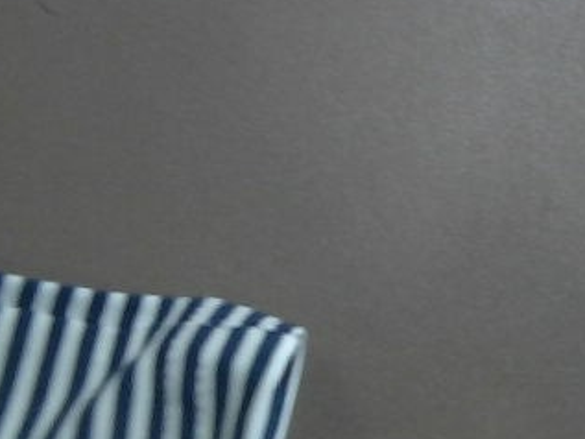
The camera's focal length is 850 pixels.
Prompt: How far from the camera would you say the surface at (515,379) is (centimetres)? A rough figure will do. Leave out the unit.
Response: 18

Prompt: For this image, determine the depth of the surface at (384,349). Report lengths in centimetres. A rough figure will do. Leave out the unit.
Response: 18

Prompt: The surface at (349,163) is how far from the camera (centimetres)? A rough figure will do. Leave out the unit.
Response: 18

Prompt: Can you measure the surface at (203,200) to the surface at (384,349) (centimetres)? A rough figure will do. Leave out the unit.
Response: 5

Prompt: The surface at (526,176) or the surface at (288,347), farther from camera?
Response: surface at (526,176)

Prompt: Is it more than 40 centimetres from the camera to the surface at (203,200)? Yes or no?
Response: No

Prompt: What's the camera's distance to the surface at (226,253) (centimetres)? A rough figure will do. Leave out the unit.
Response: 18

